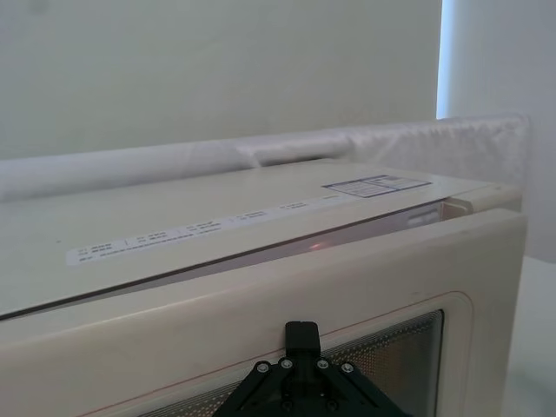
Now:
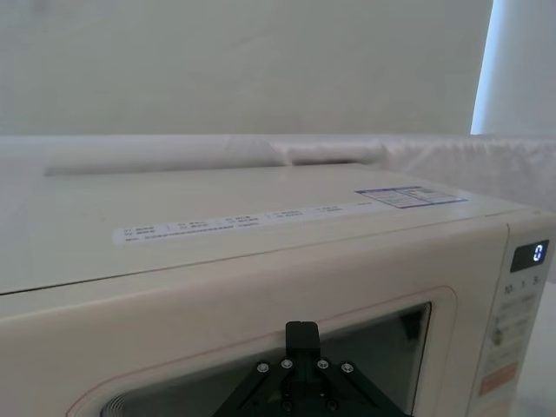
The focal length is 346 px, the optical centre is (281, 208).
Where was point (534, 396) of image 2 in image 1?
[518, 367]
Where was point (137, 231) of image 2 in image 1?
[93, 249]
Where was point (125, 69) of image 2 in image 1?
[79, 86]
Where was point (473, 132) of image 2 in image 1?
[438, 117]
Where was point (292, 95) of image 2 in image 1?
[255, 97]
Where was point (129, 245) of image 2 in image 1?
[84, 264]
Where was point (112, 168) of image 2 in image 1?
[74, 188]
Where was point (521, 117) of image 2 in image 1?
[481, 99]
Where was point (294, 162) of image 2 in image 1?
[262, 164]
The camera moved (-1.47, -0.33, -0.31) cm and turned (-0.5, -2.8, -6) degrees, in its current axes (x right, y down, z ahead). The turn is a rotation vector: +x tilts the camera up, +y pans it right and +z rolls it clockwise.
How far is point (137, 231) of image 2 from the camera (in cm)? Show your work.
Match in image 1: (93, 249)
Lens distortion: small
With the camera's turn undone = (93, 249) rotated by (0.5, 2.8, 6) degrees = (111, 226)
Shift in x = 111 − 137 = -26 px
Pixels from centre = 111 − 281 = -170 px
Depth = (focal length × move right − pixels from centre × move ahead) ÷ shift = (346 × (-1.47) − (-170) × (-0.31)) ÷ (-26) = (-508.62 − 52.7) ÷ (-26) = -561.32 ÷ (-26) = 21.6 cm
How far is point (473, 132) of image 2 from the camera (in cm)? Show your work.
Match in image 1: (438, 117)
Lens distortion: small
With the camera's turn undone = (438, 117) rotated by (0.5, 2.8, 6) degrees = (468, 130)
Shift in x = 468 − 473 = -5 px, too small to triangulate
Depth ≈ 85.8 cm
